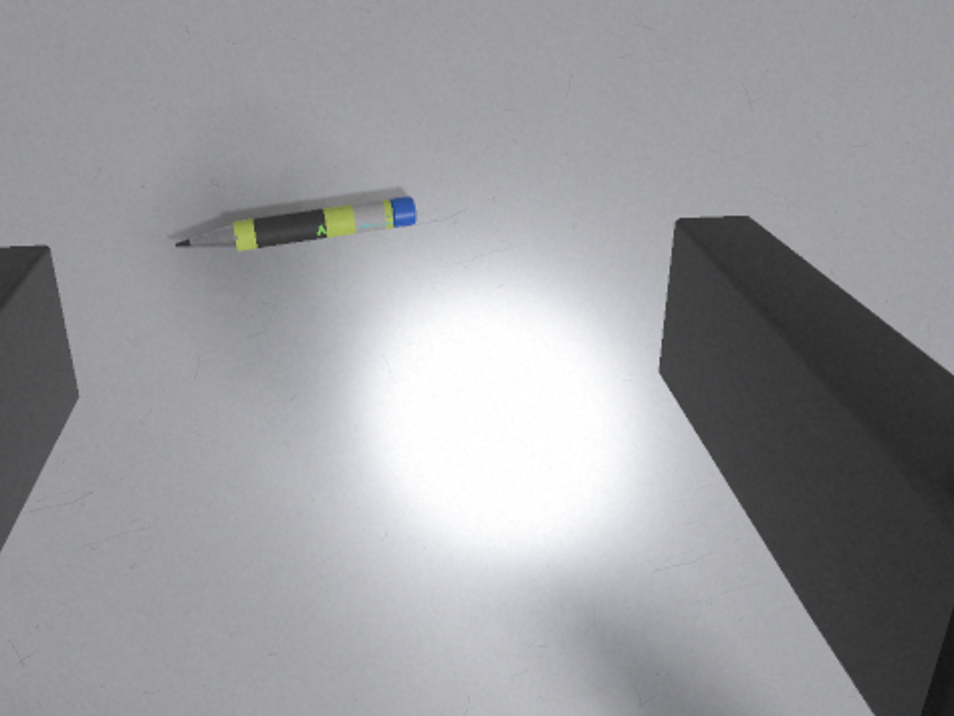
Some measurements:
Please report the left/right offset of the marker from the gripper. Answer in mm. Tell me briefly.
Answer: Approximately 18 millimetres to the left.
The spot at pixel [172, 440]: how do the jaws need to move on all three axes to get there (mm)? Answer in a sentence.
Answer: It needs 77 millimetres to the left, 173 millimetres down and 220 millimetres forward.
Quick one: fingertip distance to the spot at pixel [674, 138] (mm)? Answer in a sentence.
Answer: I'd put it at 321 millimetres.
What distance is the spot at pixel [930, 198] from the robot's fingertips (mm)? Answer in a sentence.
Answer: The spot at pixel [930, 198] is 399 millimetres away.
